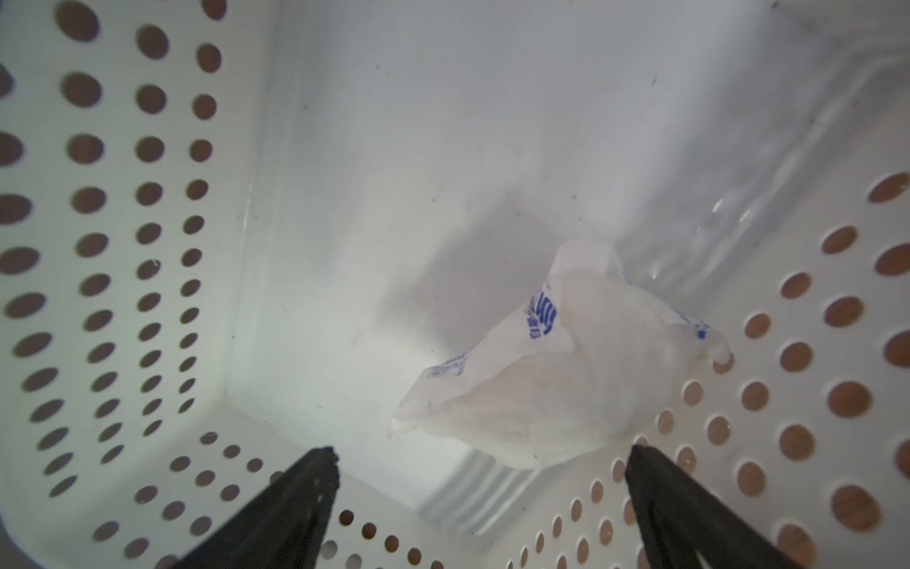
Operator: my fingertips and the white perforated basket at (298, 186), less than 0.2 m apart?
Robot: yes
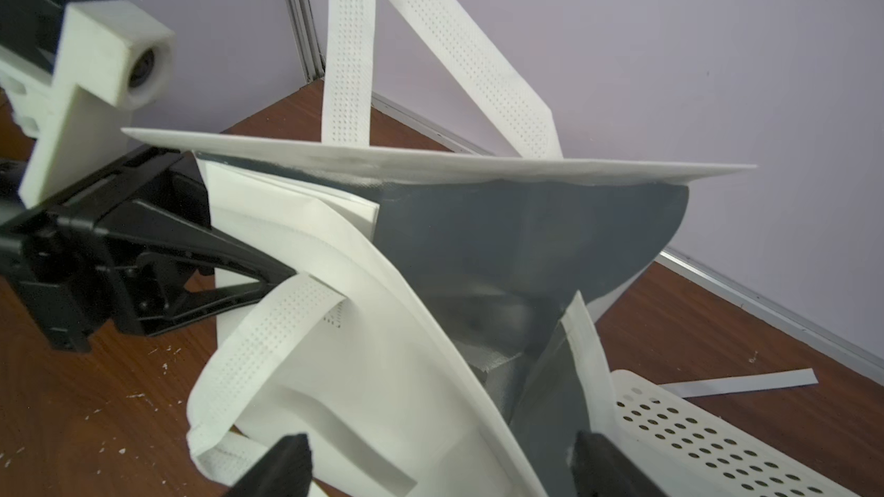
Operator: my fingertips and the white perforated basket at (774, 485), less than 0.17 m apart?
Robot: no
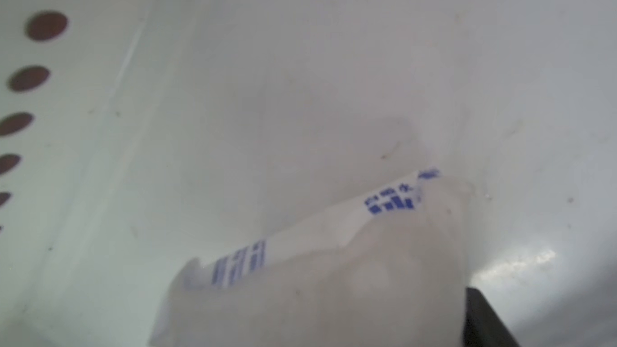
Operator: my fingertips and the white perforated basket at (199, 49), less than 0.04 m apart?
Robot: no
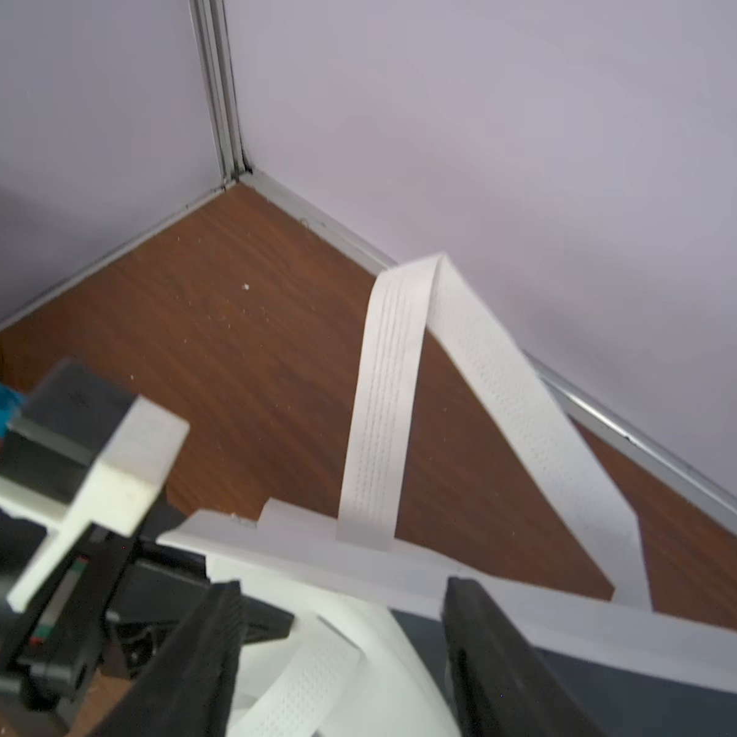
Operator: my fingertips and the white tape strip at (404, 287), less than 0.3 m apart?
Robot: yes
